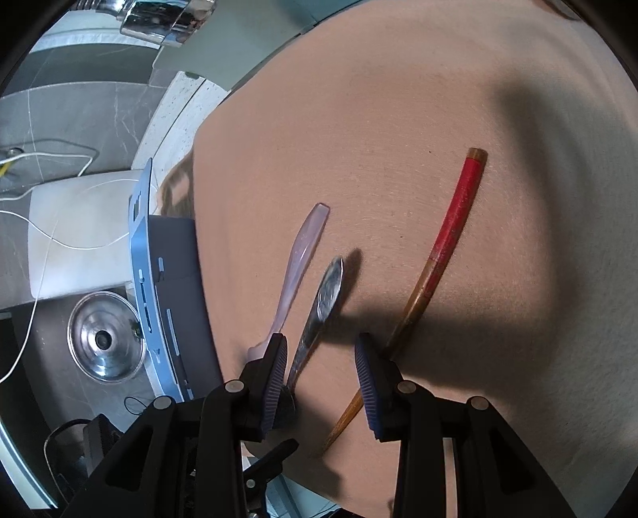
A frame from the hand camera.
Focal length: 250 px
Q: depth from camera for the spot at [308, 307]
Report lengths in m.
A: I'd estimate 0.143 m.
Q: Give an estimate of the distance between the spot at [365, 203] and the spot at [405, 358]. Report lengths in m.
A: Around 0.075 m, point to point.
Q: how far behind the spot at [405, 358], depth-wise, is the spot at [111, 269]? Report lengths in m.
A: By about 0.311 m.
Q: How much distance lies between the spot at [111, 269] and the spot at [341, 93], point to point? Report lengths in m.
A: Around 0.592 m.
